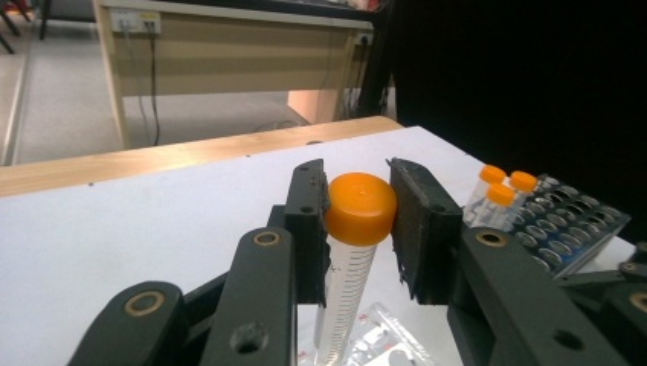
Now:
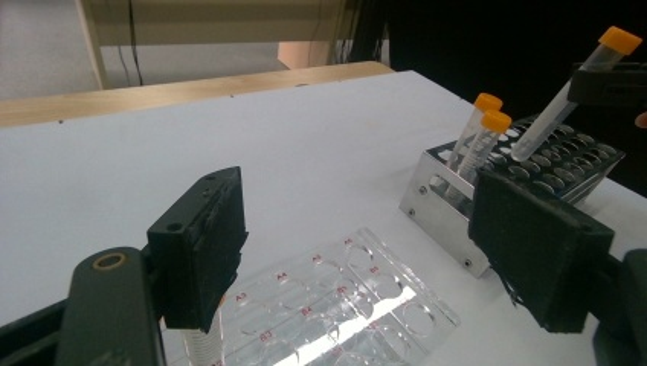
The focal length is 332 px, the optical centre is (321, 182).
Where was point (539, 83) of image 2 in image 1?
[542, 132]
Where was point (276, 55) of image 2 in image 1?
[286, 101]
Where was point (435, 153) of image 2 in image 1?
hidden
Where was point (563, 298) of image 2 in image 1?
on the gripper
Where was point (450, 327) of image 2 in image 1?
out of view
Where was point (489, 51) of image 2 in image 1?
[491, 101]
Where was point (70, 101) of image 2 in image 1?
[99, 161]
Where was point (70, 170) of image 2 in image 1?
[99, 233]
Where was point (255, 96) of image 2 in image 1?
[270, 156]
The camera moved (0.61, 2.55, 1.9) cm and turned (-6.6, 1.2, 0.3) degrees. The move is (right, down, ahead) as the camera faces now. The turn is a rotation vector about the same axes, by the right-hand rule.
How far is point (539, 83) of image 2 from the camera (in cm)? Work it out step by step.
Same point in image 1: (542, 132)
Lens distortion: small
With the camera's turn undone = (542, 132) rotated by (6.6, -1.2, -0.3) degrees = (537, 92)
Shift in y = 92 - 83 = 9 px, too small to triangulate
Depth by eye ≈ 102.3 cm
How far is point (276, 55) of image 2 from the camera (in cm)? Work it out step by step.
Same point in image 1: (286, 101)
Lens distortion: small
With the camera's turn undone = (286, 101) rotated by (6.6, -1.2, -0.3) degrees = (277, 59)
Shift in y = 59 - 55 = 4 px, too small to triangulate
Depth by eye ≈ 240.1 cm
